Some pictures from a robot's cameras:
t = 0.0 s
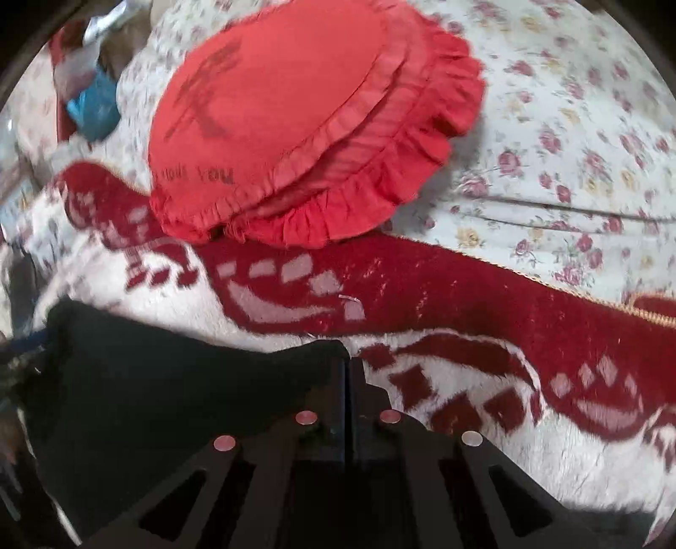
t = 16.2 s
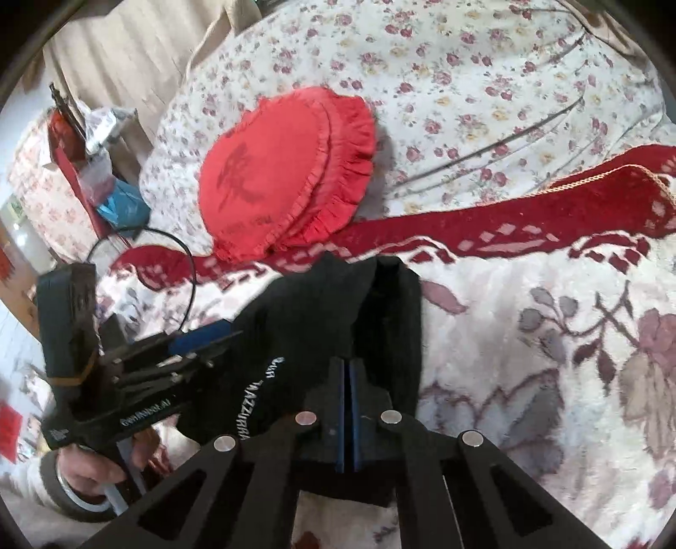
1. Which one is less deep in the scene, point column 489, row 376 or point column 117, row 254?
point column 489, row 376
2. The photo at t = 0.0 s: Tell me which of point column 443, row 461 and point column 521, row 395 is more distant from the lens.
point column 521, row 395
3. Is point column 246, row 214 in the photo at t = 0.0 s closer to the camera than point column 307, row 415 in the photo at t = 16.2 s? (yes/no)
No
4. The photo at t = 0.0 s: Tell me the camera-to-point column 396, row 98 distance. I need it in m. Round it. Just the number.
0.15
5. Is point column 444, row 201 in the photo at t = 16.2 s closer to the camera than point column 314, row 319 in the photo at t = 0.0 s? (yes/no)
No
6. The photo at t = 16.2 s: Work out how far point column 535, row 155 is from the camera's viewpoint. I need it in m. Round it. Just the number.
0.28
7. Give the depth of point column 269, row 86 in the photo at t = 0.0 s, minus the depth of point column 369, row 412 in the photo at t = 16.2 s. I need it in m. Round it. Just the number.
0.07
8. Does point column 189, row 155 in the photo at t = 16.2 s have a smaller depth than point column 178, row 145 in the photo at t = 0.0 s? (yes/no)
No
